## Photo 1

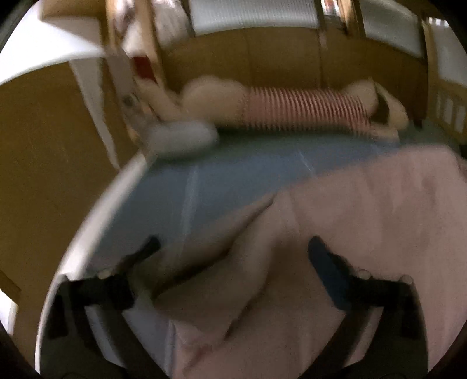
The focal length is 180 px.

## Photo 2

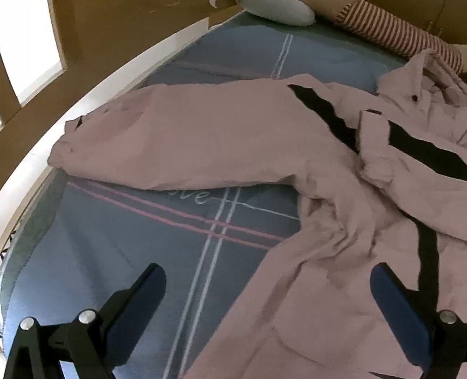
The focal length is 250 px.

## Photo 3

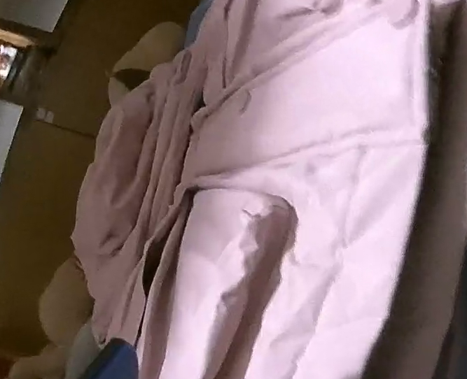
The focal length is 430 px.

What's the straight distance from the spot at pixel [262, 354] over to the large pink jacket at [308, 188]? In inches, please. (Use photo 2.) about 6.9 inches
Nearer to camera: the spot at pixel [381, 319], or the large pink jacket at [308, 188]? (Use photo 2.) the spot at pixel [381, 319]
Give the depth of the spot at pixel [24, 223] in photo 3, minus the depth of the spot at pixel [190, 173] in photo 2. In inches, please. 45.0 inches
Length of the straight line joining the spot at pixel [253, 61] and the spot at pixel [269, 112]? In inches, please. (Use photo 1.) about 15.2 inches
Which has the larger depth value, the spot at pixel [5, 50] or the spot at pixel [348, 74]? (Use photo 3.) the spot at pixel [5, 50]
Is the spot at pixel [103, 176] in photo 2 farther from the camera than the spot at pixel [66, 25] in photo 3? no
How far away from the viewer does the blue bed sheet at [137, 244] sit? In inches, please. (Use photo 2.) about 10.0 inches
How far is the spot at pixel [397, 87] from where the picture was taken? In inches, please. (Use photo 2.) about 15.5 inches
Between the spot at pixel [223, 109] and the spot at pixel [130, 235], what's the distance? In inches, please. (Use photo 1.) about 19.6 inches
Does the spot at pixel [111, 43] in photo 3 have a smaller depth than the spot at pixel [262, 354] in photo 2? no
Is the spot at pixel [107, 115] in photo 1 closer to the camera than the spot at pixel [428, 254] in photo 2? no
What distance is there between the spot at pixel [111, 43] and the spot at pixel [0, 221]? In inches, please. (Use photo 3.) about 30.6 inches
